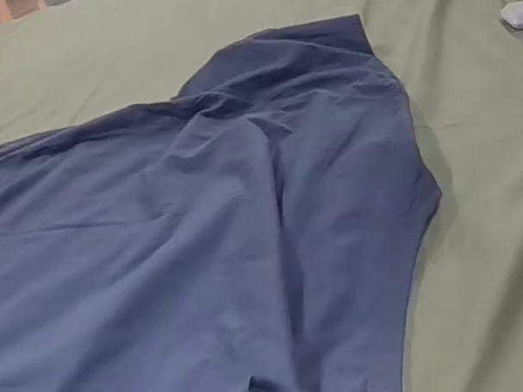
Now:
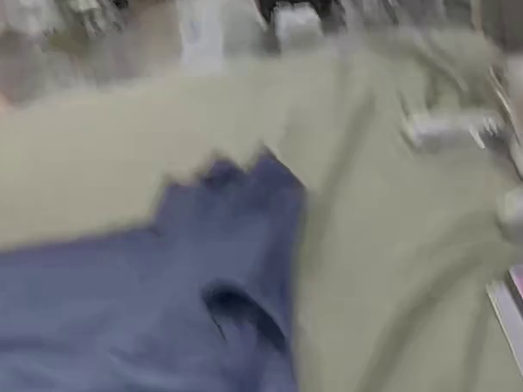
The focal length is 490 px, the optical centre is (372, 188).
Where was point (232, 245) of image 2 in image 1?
[303, 129]
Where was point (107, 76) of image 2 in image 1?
out of view
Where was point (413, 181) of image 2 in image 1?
[520, 73]
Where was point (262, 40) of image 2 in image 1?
out of view
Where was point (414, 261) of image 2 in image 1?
out of view
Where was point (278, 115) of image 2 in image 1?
out of view
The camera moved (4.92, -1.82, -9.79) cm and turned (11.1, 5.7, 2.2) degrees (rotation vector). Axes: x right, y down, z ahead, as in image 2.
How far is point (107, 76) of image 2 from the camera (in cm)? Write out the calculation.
In image 1: out of view, so can't triangulate
Depth: about 339.0 cm
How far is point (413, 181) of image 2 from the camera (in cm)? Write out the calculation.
In image 1: (520, 73)
Lens distortion: too large to triangulate
Depth: about 59.5 cm
